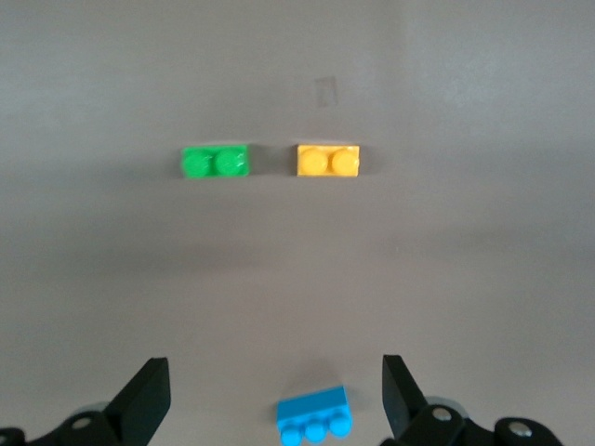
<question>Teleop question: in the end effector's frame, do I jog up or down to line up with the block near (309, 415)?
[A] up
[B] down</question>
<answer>B</answer>
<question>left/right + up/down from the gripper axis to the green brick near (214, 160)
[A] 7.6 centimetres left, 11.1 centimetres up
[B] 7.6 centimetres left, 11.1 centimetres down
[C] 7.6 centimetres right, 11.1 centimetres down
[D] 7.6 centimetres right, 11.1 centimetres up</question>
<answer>A</answer>
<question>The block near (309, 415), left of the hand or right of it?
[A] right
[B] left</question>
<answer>A</answer>
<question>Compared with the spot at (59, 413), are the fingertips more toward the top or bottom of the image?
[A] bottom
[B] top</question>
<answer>B</answer>
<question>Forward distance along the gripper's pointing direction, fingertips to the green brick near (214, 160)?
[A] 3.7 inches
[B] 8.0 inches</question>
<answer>B</answer>
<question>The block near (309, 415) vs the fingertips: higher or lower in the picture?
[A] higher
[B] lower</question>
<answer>B</answer>
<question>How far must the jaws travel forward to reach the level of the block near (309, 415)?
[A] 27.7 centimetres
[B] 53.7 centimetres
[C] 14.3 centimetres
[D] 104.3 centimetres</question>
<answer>A</answer>
